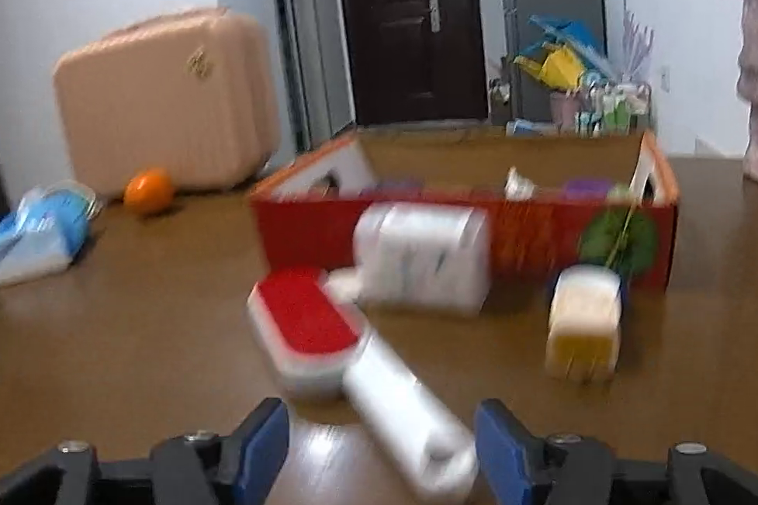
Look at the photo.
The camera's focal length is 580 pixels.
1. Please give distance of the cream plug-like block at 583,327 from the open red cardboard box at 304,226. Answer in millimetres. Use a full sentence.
In the real scene, the cream plug-like block at 583,327 and the open red cardboard box at 304,226 are separated by 240 millimetres, point to point.
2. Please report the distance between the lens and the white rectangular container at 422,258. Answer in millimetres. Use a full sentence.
The camera sees the white rectangular container at 422,258 at a depth of 379 millimetres.
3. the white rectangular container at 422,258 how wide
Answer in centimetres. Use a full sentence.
To fit around the white rectangular container at 422,258, the fingers should spread 9.3 centimetres.
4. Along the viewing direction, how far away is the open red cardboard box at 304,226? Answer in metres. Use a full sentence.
The estimated depth of the open red cardboard box at 304,226 from the camera is 0.456 metres.
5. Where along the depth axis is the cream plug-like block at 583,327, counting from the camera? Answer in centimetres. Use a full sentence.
From the viewpoint of this photo, the cream plug-like block at 583,327 is 30.3 centimetres away.
